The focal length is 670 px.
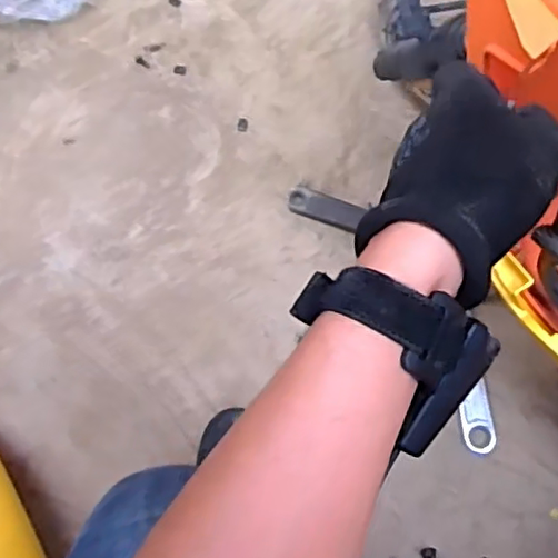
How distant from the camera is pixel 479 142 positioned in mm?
278

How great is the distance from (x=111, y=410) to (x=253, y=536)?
601 mm

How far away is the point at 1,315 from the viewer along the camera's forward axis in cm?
84.0

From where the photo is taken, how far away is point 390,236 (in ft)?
0.882

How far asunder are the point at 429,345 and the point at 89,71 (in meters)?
0.821

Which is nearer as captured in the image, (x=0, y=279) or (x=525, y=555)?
(x=525, y=555)

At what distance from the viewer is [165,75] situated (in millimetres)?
941

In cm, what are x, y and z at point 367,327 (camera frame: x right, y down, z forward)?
(3.4, 1.9, 25.4)

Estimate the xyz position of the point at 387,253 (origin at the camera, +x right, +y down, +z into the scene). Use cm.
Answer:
(4.3, -1.0, 26.2)

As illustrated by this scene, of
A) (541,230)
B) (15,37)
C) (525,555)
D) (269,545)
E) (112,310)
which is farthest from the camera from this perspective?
(15,37)

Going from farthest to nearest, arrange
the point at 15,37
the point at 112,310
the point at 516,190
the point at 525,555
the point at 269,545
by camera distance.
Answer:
the point at 15,37 > the point at 112,310 > the point at 525,555 > the point at 516,190 > the point at 269,545

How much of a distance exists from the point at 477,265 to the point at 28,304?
2.287 ft

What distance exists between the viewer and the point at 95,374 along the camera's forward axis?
0.820m

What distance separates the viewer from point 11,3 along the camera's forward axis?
3.096ft

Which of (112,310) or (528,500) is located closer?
(528,500)

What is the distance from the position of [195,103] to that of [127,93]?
0.307 feet

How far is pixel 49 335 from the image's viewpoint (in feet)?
2.734

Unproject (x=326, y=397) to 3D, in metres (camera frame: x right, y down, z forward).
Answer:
(0.018, 0.044, 0.248)

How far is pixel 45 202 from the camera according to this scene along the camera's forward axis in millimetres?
885

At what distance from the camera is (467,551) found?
73.7cm

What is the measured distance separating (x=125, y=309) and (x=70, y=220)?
137 millimetres

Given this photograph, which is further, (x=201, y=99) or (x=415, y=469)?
(x=201, y=99)

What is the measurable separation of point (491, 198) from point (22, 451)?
68.5cm
